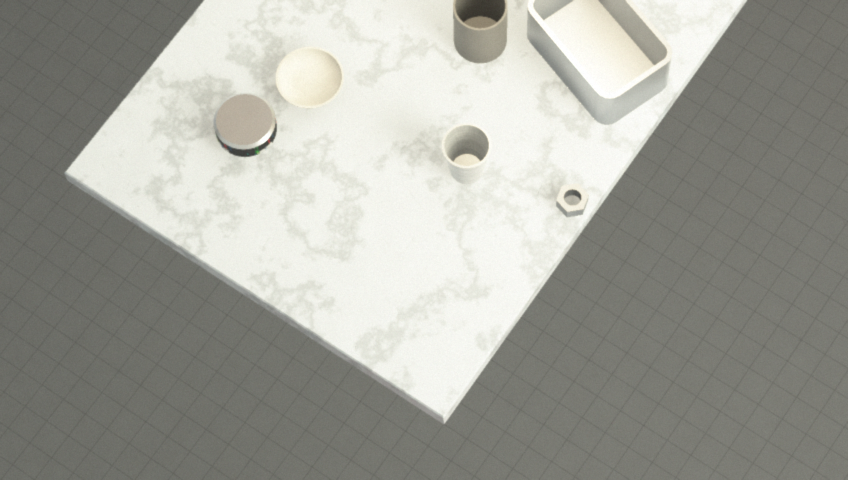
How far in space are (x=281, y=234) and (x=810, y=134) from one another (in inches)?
53.42

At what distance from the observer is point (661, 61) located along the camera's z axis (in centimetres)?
320.0

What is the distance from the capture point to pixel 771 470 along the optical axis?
398.8 cm

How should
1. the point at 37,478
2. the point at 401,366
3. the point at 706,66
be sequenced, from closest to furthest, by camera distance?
1. the point at 401,366
2. the point at 37,478
3. the point at 706,66

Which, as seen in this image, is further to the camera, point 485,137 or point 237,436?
point 237,436

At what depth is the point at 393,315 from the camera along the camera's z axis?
3.159 metres

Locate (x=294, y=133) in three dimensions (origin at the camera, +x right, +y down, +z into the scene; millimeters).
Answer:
(-178, -146, 3265)

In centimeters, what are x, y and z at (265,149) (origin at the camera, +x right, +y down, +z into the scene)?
(-21.7, -12.4, 324.8)

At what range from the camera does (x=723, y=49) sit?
4.292 metres

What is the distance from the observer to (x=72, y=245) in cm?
417.3

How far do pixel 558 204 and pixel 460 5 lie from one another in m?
0.311

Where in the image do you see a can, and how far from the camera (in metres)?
(245, 124), 3.233 metres

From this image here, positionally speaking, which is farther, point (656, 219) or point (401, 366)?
point (656, 219)

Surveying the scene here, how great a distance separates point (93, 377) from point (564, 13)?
120.8cm

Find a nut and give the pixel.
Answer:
(575, 192)

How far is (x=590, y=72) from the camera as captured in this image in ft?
10.785

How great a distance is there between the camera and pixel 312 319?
3.159 meters

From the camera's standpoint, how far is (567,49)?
330.2cm

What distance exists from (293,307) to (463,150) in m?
0.318
